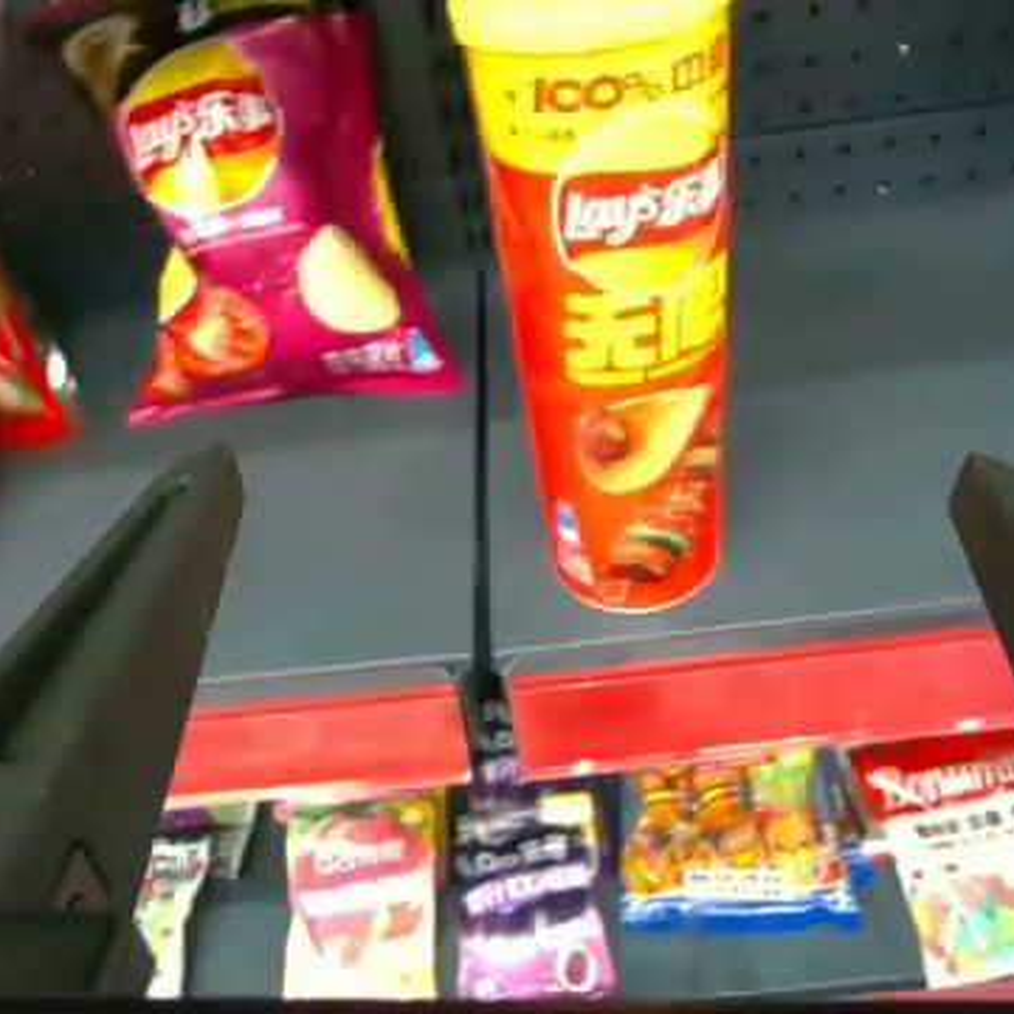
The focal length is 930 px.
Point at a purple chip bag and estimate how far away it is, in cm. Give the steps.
Location: (525, 849)
Opposite edges: (458, 900), (590, 892)
Apparent size = √((590 − 458)² + (900 − 892)²) = 132 px
Real size ≈ 9.7 cm
Depth = focal length × real size ÷ apparent size = 930 × 9.7 ÷ 132 = 68.3 cm
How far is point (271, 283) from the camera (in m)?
0.420
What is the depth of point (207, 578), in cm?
11.4
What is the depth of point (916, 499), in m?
0.368
